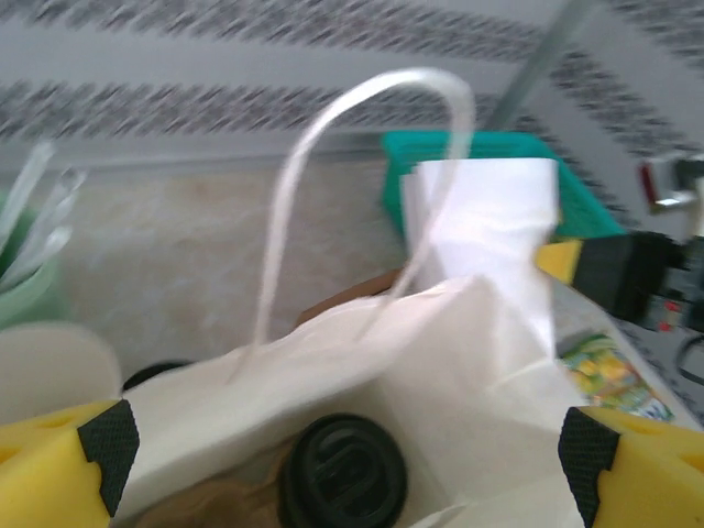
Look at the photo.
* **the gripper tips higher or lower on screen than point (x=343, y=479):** higher
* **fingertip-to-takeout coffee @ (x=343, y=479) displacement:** 0.2 cm to the left, then 19.0 cm down, then 13.5 cm forward
